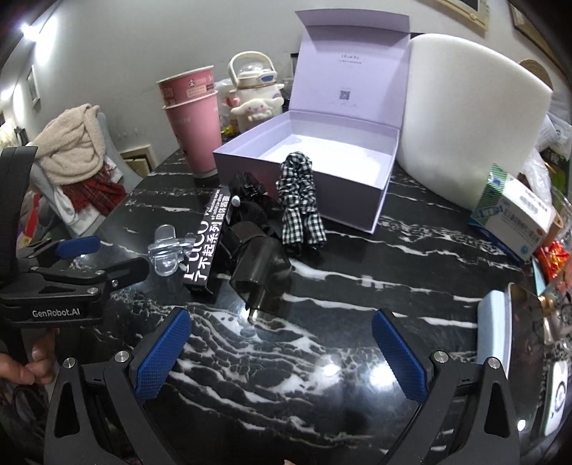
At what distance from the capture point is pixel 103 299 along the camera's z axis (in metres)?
0.088

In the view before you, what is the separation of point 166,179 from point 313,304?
340 millimetres

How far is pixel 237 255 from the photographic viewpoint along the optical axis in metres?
0.180

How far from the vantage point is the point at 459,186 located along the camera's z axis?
0.237 metres

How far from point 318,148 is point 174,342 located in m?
0.378

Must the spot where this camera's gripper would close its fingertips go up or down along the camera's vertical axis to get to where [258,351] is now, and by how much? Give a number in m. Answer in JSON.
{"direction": "down", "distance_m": 0.047}

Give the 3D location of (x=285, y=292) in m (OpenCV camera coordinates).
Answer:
(0.003, 0.042, 0.191)

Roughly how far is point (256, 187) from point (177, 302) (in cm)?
13.9

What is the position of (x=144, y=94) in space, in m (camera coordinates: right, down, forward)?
(-0.558, -0.608, 0.613)

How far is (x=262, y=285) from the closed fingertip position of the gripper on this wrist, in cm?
2.7

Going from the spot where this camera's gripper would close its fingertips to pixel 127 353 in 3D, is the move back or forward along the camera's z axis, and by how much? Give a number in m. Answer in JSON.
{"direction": "back", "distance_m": 0.065}

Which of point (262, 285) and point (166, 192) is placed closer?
point (262, 285)

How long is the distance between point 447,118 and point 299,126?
0.939 ft

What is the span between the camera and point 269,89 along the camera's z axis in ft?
1.131

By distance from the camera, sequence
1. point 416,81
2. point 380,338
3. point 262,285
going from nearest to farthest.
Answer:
point 380,338, point 262,285, point 416,81

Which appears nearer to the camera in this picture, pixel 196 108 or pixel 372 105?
pixel 196 108

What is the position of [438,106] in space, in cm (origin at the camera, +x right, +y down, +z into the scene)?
(22.1, -19.5, 20.5)

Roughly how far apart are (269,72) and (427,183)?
0.330 metres

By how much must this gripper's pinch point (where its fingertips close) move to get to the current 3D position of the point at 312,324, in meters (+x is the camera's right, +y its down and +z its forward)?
(0.024, 0.029, 0.040)

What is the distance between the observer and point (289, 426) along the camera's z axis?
11.5 centimetres

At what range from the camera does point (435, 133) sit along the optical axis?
0.763 feet

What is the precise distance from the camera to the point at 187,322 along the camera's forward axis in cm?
10.3

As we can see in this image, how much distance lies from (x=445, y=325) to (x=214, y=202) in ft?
0.869

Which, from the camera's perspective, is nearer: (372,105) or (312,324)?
(312,324)

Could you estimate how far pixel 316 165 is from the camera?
1.080 feet

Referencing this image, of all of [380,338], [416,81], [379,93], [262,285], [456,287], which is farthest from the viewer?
[379,93]

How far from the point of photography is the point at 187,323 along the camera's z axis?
10.3cm
